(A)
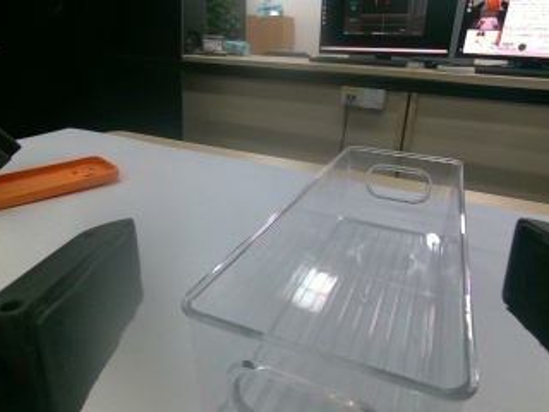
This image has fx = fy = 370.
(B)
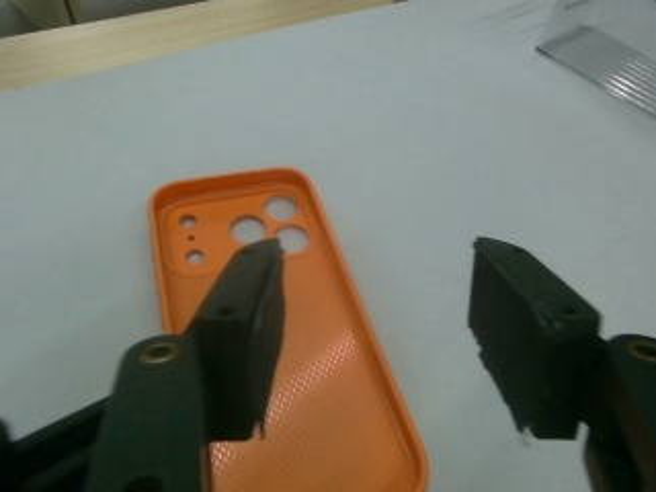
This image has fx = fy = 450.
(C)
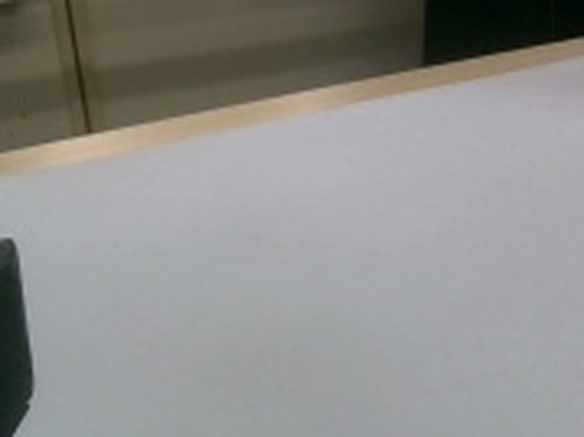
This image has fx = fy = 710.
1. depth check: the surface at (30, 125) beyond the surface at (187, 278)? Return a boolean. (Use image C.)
true
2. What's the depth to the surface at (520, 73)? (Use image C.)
Depth: 0.56m.
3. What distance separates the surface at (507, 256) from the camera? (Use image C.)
About 0.31m.
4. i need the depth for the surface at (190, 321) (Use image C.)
I'd estimate 0.27m.
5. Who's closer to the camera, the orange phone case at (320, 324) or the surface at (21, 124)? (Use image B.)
The orange phone case at (320, 324) is nearer the lens.
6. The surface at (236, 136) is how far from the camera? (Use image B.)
Looks like 0.25m.
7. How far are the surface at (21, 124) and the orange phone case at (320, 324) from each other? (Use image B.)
It comes to 0.19m.
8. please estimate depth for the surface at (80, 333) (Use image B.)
Depth: 0.17m.
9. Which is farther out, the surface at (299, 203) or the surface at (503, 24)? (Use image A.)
The surface at (503, 24) is further away.
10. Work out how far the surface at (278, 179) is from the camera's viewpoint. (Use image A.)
It's 0.47m away.
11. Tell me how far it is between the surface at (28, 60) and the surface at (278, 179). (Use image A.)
I'd say 1.34m.
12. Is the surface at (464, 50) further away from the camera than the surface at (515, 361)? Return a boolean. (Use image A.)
true
